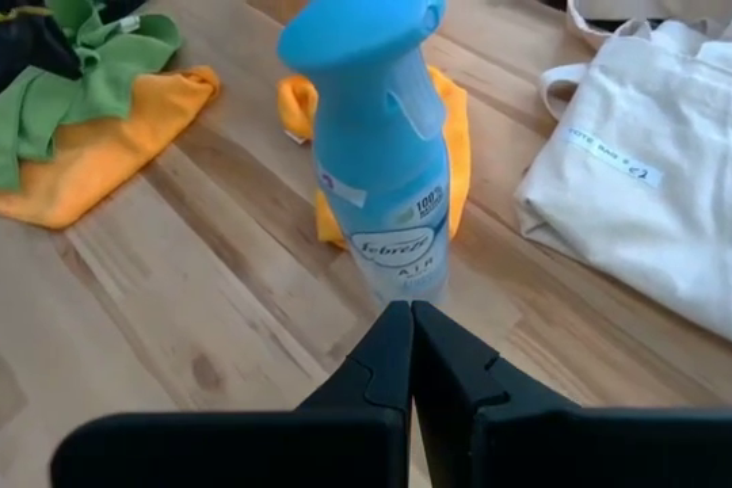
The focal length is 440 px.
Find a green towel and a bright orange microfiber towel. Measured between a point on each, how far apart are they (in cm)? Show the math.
Green towel: at (46, 100), depth ≈ 41.7 cm
Bright orange microfiber towel: at (107, 147), depth ≈ 42.7 cm
Gap across the image ≈ 6.8 cm
Depth gap = 42.7 - 41.7 = 1.0 cm
Straight-line distance = sqrt(gap across the image^2 + depth gap^2) = sqrt(6.8^2 + 1.0^2) = 6.9 cm
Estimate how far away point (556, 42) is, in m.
0.423
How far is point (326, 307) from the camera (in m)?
0.342
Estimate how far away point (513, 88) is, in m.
0.407
